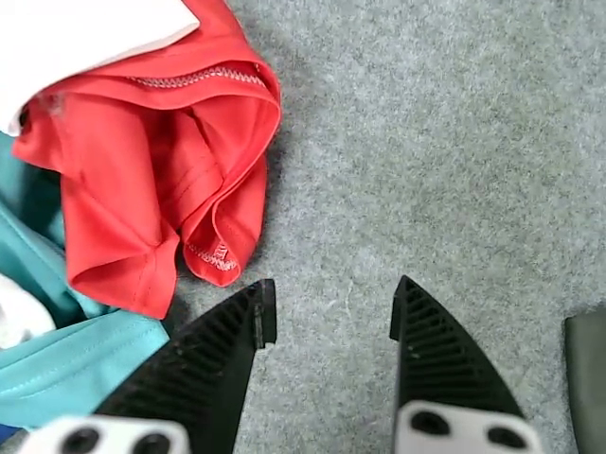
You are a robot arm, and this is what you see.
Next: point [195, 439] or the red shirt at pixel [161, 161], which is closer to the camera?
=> point [195, 439]
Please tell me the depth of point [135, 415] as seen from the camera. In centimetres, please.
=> approximately 7.9 cm
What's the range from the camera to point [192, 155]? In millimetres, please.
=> approximately 204 mm
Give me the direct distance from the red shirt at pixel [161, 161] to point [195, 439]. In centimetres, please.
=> approximately 15.7 cm
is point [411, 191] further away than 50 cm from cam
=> no
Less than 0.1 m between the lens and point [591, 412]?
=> no
